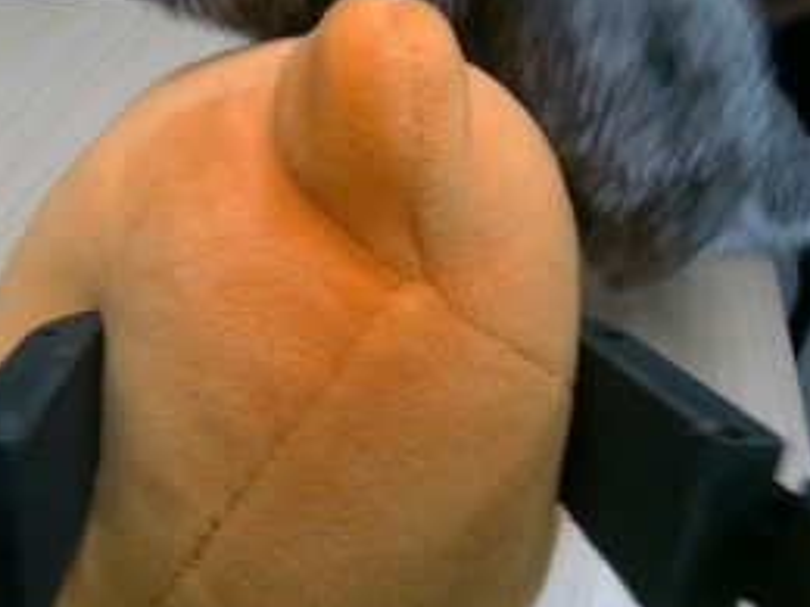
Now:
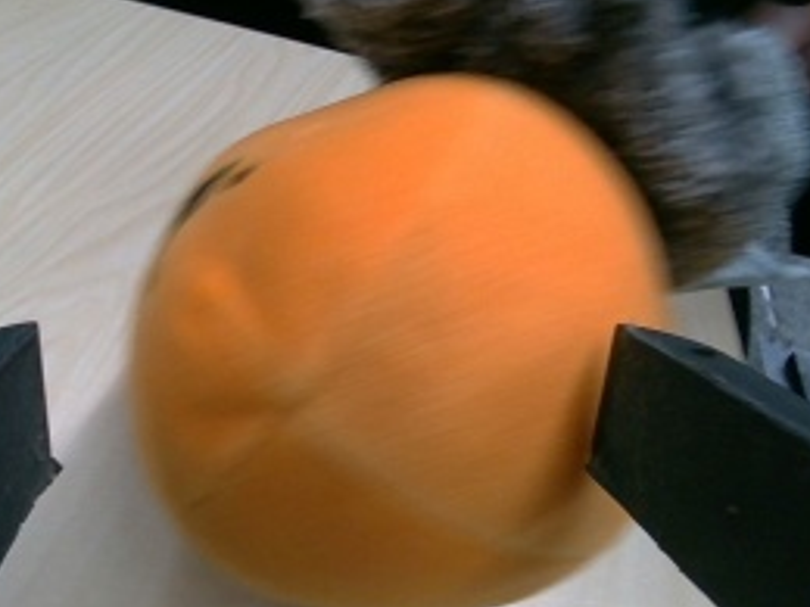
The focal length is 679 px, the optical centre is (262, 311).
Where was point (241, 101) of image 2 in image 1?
hidden
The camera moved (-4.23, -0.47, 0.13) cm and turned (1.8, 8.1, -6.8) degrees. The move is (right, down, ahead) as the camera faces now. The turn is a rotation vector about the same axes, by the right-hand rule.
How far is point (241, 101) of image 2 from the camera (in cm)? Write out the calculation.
Match in image 1: hidden, so can't triangulate
Estimated depth: about 37.7 cm
